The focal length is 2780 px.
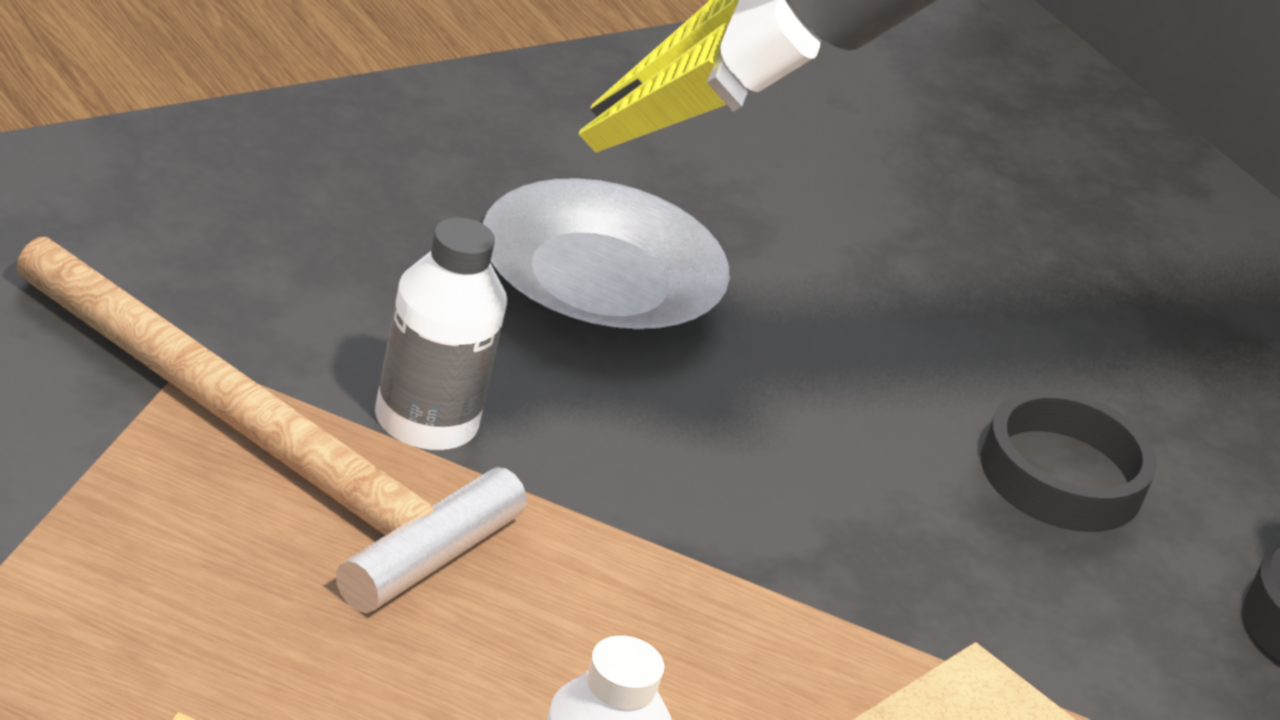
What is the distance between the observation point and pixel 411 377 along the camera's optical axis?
139.2 centimetres

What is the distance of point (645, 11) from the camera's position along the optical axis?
346.9 centimetres

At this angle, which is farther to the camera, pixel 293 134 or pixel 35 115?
pixel 35 115

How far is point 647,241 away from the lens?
1594 mm

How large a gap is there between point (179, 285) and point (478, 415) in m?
0.186

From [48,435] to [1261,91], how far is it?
842mm

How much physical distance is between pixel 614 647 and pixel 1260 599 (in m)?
0.421

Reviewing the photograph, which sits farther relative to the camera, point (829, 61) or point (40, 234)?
point (829, 61)

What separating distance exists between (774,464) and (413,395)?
0.201m

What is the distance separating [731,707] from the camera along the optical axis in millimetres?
1310

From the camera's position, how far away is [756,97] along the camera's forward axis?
1762 mm

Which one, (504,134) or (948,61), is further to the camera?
(948,61)

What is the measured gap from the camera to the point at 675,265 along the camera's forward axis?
1580 mm

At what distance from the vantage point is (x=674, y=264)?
5.186 feet

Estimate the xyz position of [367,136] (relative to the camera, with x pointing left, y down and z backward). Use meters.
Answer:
(0.160, -0.131, -1.633)

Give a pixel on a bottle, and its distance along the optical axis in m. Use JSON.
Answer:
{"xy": [443, 340], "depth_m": 1.374}

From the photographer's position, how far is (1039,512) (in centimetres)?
147.2

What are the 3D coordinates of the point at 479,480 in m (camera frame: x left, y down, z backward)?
(0.079, 0.059, -1.364)
